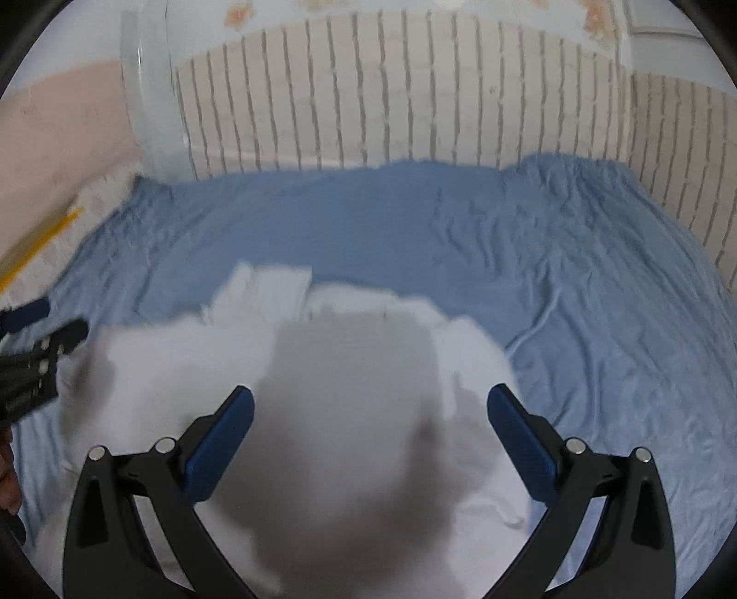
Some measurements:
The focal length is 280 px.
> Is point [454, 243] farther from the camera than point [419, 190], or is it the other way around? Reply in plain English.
Between point [454, 243] and point [419, 190], the greater distance from the camera belongs to point [419, 190].
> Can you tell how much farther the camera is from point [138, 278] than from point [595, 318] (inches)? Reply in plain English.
Along the optical axis, point [138, 278] is offset behind point [595, 318] by 6.1 inches.
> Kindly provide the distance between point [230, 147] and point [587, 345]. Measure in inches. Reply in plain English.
As the crow flies, point [230, 147] to point [587, 345] is 48.9 inches.
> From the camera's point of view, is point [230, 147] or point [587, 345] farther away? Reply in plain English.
In terms of distance to the camera, between point [587, 345] and point [230, 147] the larger belongs to point [230, 147].
